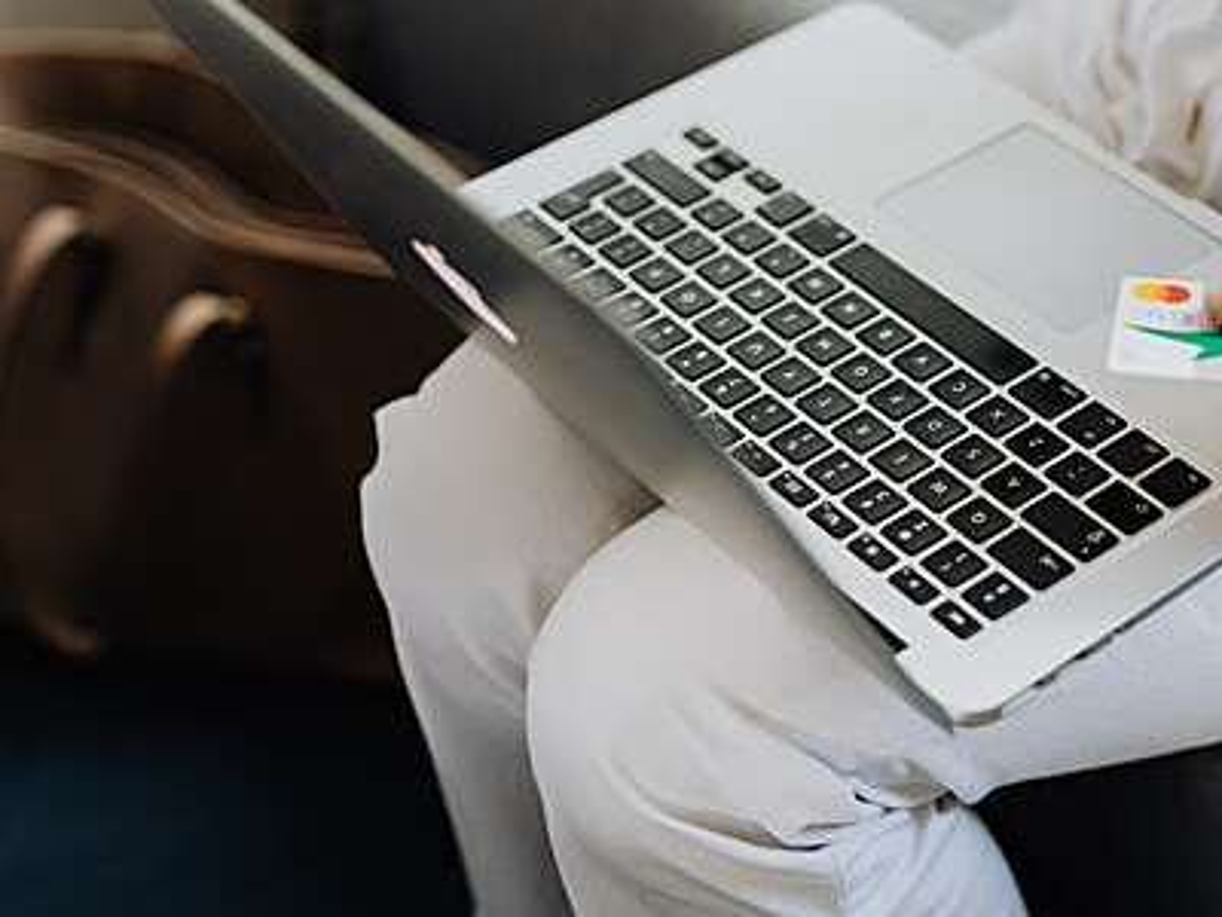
| spatial distance the keyboard key at (x=936, y=313) to the laptop keyboard at (x=859, y=386) | 0.04 metres |
